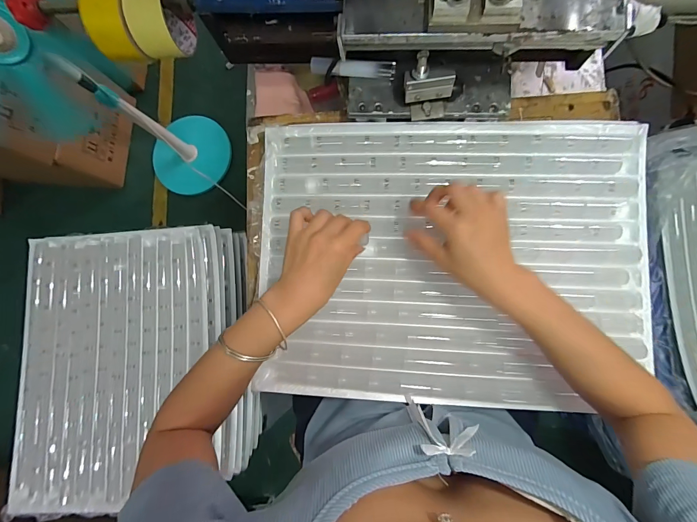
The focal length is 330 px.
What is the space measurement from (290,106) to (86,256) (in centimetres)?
44.7

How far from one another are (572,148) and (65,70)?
3.143ft

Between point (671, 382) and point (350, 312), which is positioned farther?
point (671, 382)

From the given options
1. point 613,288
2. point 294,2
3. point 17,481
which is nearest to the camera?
point 294,2

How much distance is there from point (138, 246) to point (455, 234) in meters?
0.537

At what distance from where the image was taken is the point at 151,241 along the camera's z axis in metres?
0.587

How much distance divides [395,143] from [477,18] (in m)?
0.153

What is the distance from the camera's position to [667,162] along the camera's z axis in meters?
0.586

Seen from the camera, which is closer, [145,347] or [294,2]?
[294,2]

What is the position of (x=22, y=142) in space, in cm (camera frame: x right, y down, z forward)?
(-86.0, -31.3, 88.2)

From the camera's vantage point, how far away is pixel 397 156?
0.420m

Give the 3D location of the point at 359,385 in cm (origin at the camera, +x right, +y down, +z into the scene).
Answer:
(1.4, 15.0, 40.2)

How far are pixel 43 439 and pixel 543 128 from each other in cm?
89.4

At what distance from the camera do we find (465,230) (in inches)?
12.55

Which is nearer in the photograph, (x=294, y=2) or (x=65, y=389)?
(x=294, y=2)

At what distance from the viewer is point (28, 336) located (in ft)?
1.944

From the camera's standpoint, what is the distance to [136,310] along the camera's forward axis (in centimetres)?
57.7

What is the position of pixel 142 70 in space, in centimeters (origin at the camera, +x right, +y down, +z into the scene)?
(-72.6, -67.1, 117.5)

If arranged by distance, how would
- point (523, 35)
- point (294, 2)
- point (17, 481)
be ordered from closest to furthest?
point (523, 35) < point (294, 2) < point (17, 481)

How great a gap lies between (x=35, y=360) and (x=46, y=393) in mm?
61

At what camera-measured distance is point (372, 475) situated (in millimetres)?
211

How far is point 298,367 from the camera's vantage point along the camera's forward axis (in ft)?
1.344

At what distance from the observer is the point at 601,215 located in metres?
0.389
